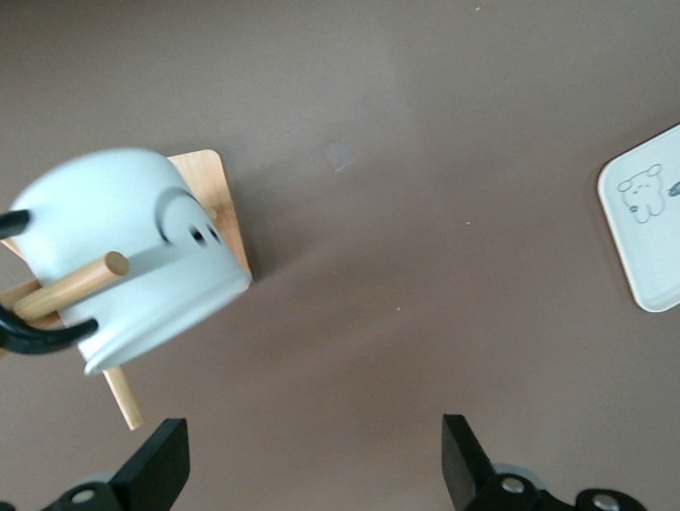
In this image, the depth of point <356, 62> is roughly 18.2 inches.
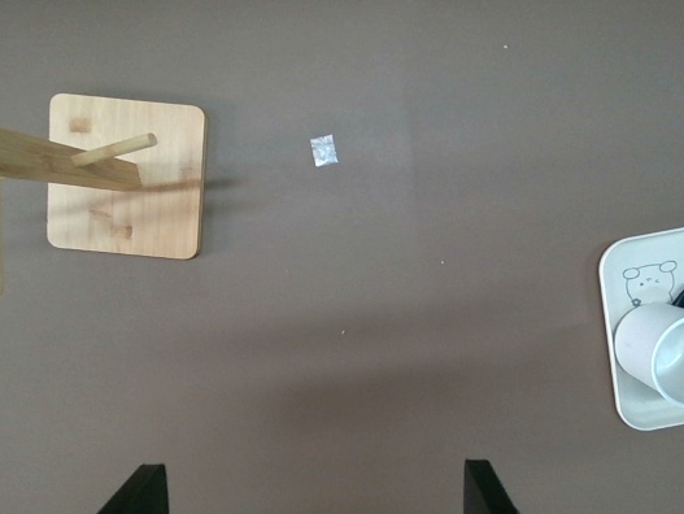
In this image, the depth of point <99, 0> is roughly 20.8 inches.
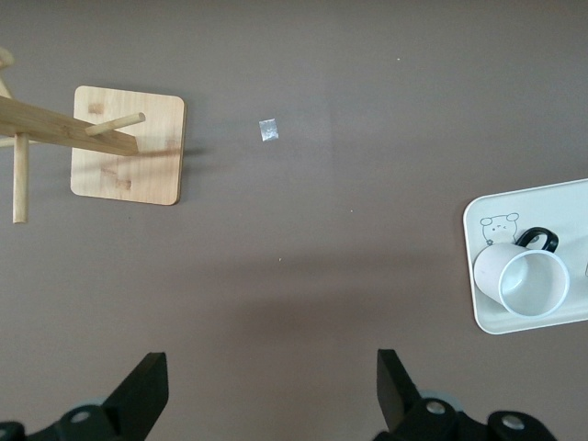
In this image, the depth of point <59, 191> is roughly 21.1 inches.
